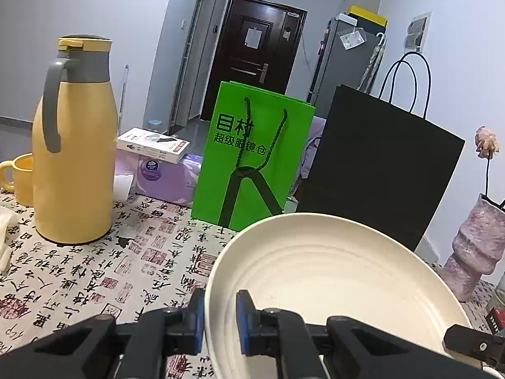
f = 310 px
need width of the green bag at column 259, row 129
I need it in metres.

Approximately 0.174 m.

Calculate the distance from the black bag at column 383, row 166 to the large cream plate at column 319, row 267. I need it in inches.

Approximately 15.4 in.

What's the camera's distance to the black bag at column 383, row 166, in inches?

Approximately 19.9 in.

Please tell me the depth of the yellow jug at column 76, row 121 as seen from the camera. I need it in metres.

Approximately 0.378 m.

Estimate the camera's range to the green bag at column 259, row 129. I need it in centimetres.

Approximately 54.1 cm.

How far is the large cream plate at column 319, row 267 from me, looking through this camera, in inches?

Approximately 8.5 in.

